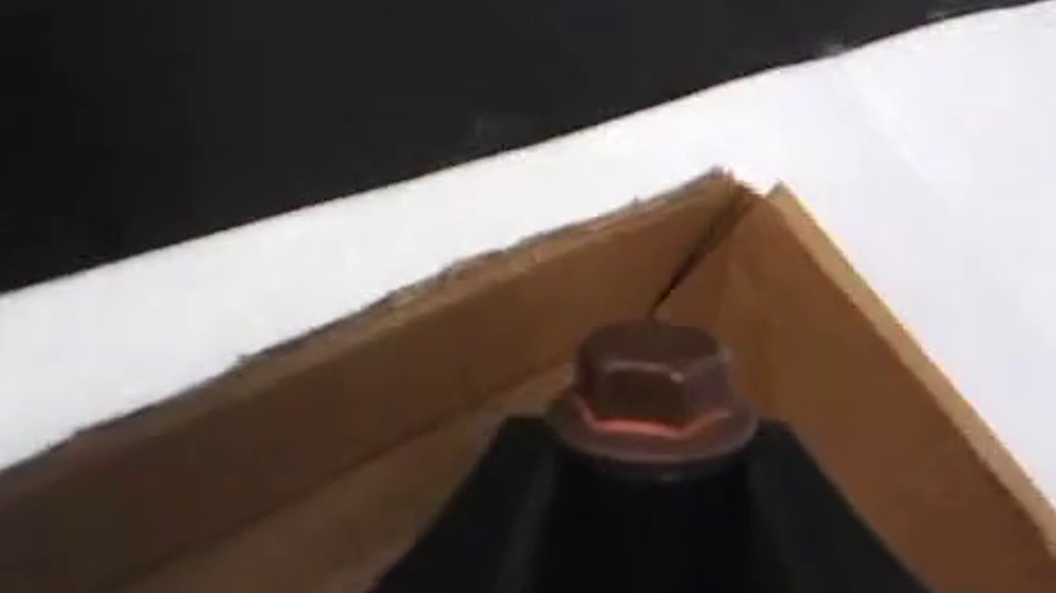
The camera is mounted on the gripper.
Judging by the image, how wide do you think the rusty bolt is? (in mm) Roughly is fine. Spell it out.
Sixteen millimetres

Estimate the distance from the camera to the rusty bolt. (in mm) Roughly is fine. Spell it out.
One hundred three millimetres

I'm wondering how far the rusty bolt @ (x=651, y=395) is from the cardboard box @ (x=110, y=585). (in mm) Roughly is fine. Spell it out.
Ninety-nine millimetres

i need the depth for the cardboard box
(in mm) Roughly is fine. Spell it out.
One hundred fifty-eight millimetres

